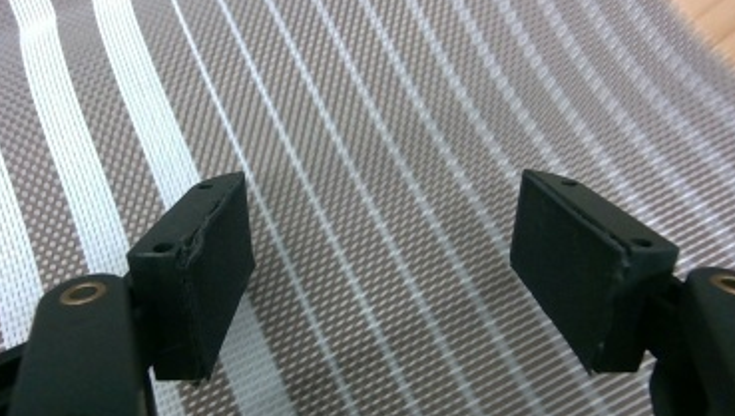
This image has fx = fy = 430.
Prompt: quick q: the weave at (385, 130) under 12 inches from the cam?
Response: yes

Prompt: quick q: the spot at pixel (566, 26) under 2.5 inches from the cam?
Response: no

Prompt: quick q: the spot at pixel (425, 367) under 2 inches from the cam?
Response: no

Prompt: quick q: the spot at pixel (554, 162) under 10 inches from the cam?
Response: yes

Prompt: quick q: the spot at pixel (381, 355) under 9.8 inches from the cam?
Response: yes

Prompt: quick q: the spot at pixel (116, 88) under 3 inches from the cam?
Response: no

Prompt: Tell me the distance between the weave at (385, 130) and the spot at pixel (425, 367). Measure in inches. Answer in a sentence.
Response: The vector from the weave at (385, 130) to the spot at pixel (425, 367) has a length of 2.9 inches.

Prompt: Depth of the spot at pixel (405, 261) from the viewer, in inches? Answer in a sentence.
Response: The image puts the spot at pixel (405, 261) at a depth of 5.1 inches.

